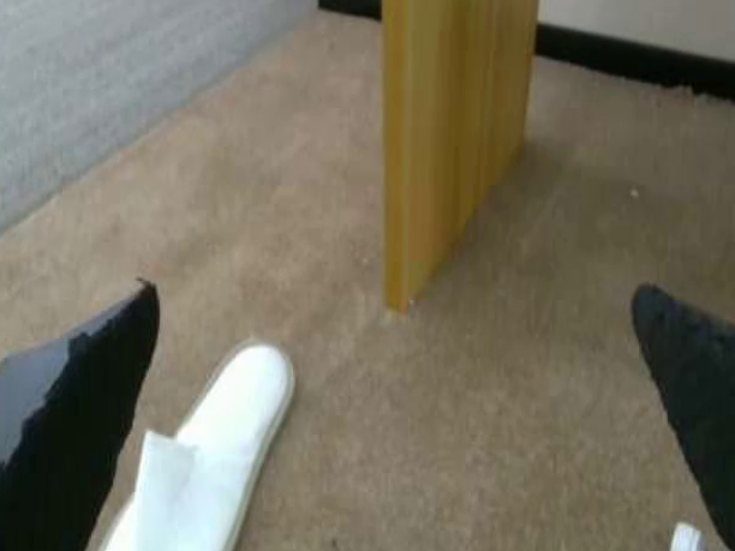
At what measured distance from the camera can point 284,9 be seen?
1.381 m

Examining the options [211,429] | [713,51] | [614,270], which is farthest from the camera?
[713,51]

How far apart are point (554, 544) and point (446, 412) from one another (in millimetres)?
143

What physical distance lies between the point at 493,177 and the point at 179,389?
0.491 meters

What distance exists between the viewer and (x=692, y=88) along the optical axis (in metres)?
0.999

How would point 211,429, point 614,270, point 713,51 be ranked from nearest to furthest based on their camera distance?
point 211,429, point 614,270, point 713,51

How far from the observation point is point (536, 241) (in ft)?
2.487

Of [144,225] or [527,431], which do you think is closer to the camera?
[527,431]

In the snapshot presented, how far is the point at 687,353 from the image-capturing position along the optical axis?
103 millimetres

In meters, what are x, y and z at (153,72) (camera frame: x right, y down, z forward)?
(-0.442, -0.313, 1.182)

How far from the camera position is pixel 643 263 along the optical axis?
0.719 m

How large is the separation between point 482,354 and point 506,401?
0.058 meters

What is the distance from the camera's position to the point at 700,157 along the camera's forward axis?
869 millimetres

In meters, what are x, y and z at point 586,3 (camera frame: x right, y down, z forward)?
(0.393, -0.367, 1.054)

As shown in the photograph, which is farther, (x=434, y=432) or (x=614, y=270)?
(x=614, y=270)

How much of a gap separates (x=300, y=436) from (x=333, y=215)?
311 millimetres

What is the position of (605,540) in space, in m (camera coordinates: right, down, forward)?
(0.204, 0.171, 0.487)

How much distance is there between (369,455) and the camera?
0.555 m

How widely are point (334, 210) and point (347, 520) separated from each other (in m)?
0.394

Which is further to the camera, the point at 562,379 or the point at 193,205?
the point at 193,205

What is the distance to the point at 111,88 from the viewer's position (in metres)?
1.149

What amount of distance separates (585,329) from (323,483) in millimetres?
325

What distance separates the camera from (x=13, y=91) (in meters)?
1.164
